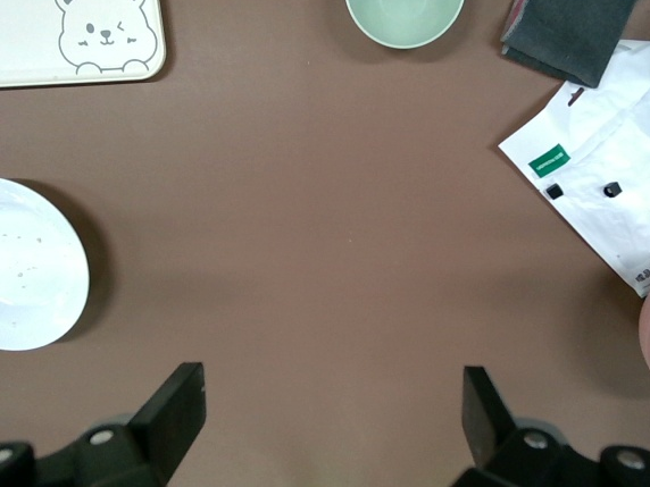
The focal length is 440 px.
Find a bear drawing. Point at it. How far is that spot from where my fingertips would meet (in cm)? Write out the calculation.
Where the fingertips would meet: pixel (337, 376), depth: about 16.4 cm
Bear drawing: pixel (107, 35), depth: about 50.0 cm
Forward = object depth - fingertip depth = 50.0 - 16.4 = 33.6 cm
Right of the fingertips: about -28.7 cm
Down from the fingertips: about -26.7 cm
Straight-line distance = sqrt(forward^2 + right^2 + down^2) = sqrt(33.6^2 + (-28.7)^2 + (-26.7)^2) = 51.6 cm
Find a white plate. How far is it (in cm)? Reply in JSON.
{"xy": [43, 266], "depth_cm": 56.0}
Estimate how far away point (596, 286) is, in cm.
54.4
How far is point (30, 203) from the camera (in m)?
0.53
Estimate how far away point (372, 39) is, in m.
0.49
